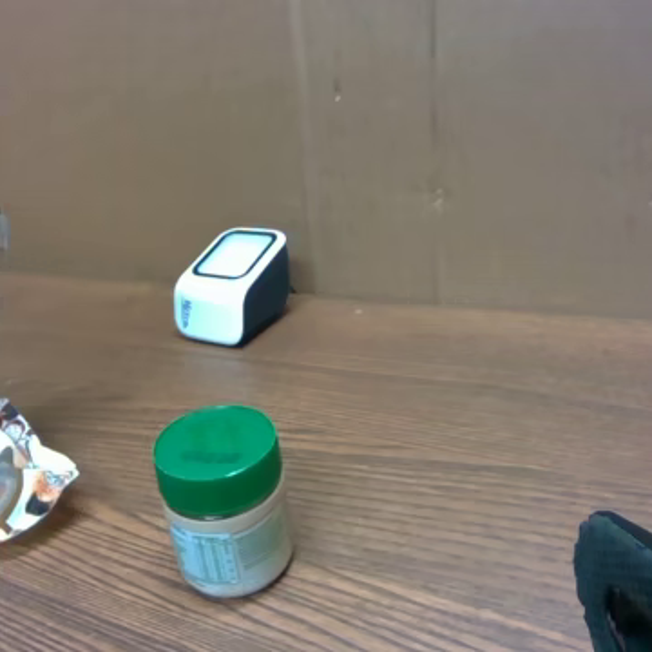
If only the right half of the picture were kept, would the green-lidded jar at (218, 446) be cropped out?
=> Yes.
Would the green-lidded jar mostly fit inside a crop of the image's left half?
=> Yes.
